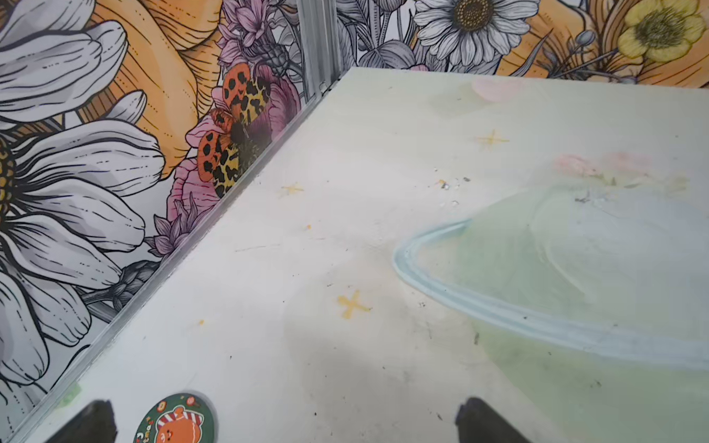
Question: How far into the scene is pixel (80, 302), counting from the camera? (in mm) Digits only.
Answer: 266

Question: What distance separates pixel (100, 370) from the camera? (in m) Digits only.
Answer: 0.223

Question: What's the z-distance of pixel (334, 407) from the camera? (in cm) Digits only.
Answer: 21.0

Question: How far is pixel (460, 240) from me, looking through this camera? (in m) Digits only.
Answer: 0.291

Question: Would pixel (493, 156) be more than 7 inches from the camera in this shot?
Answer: Yes.

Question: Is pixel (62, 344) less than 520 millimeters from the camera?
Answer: Yes.

